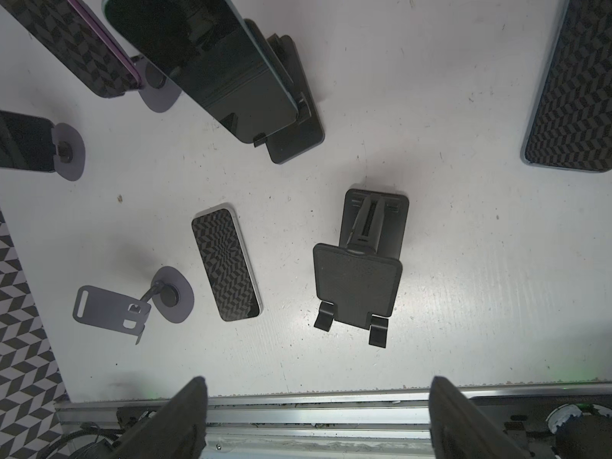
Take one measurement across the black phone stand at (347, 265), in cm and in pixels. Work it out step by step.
True size ~ 6.7 cm
Edges: (314, 261), (401, 272)
Size in the image = sqrt((401 - 314)**2 + (272 - 261)**2) = 88 px
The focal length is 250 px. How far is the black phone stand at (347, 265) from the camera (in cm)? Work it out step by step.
Depth = focal length * true size / size in the image = 250 * 6.7 / 88 = 19.0 cm
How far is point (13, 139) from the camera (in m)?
0.353
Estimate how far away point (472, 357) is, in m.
0.289
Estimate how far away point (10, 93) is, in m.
0.449
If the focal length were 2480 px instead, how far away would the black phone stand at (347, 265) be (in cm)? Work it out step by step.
Depth = focal length * true size / size in the image = 2480 * 6.7 / 88 = 188.8 cm
